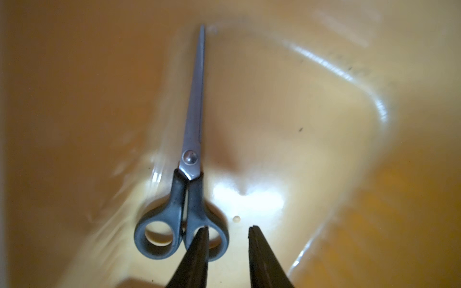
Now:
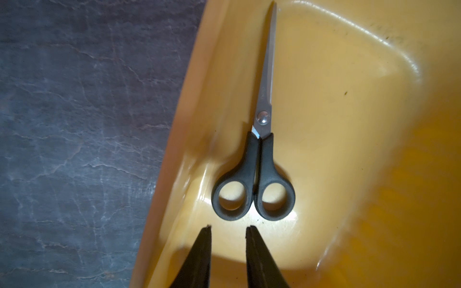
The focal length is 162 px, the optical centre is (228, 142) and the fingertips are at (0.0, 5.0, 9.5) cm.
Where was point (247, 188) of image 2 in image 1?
[173, 229]
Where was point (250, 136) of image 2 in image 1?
[176, 176]
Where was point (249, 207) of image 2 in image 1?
[177, 247]
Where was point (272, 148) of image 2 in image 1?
[202, 188]
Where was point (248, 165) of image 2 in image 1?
[173, 205]
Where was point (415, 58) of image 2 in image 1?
[382, 93]
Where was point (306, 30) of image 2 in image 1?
[251, 55]
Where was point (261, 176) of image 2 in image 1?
[189, 217]
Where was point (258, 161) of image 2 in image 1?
[186, 202]
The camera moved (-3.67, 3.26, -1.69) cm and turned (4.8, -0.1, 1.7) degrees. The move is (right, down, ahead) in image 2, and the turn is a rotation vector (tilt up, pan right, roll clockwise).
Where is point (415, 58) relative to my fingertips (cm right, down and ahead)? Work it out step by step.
Match in image 1: (382, 93)
Lens distortion: small
Without the rotation = (382, 93) rotated by (-4.8, 0.1, -1.7) degrees = (378, 103)
Shift in y = 103 - 58 = 45 px
Pixels from centre = 103 - 142 = -39 px
Depth = (focal length × move down - pixels from centre × move ahead) / shift = (162 × 3.26 - (-39) × (-1.69)) / 45 = (528.12 - 65.91) / 45 = 462.21 / 45 = 10.3 cm
Right of the camera ≈ 11.9 cm
Down from the camera ≈ -5.1 cm
Offset = (right, down, depth) - fingertips = (11.9, -5.1, 10.3) - (0.0, 5.0, 9.5) = (11.9, -10.1, 0.8) cm
Would the fingertips close on that exact spot? no
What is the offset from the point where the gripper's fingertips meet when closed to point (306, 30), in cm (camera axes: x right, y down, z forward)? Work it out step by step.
Match in image 1: (251, 55)
Lens distortion: small
Without the rotation = (251, 55) rotated by (-4.8, 0.1, -1.7) degrees = (248, 71)
Shift in x = 248 - 306 = -58 px
Pixels from centre = 248 - 228 = 20 px
Depth = (focal length × move right - pixels from centre × move ahead) / shift = (162 × (-3.67) - 20 × (-1.69)) / (-58) = (-594.54 - (-33.8)) / (-58) = -560.74 / (-58) = 9.7 cm
Right of the camera ≈ 4.6 cm
Down from the camera ≈ -6.3 cm
Offset = (right, down, depth) - fingertips = (4.6, -6.3, 9.7) - (0.0, 5.0, 9.5) = (4.6, -11.3, 0.2) cm
Would the fingertips close on that exact spot? no
